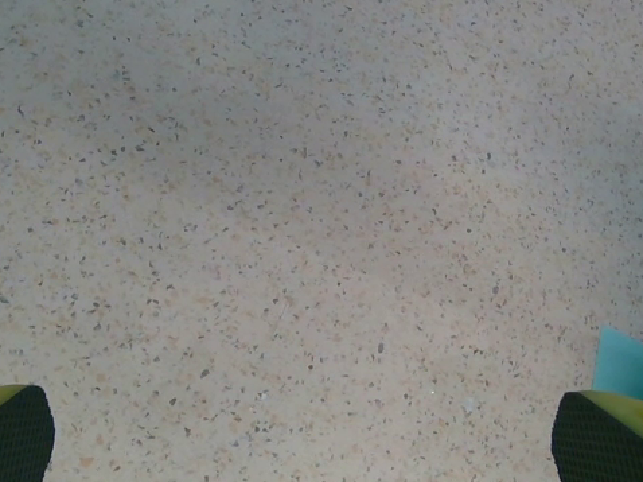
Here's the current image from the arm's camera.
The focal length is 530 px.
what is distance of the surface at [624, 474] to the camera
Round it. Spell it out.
Eight centimetres
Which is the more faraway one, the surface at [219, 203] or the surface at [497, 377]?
The surface at [497, 377]
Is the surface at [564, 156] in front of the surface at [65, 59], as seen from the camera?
No
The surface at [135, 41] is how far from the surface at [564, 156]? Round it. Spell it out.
Twenty-eight centimetres
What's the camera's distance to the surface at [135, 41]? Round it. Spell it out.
Twenty-six centimetres
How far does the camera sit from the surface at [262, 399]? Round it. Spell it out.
Twenty-six centimetres
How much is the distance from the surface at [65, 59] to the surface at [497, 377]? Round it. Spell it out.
Twenty-nine centimetres
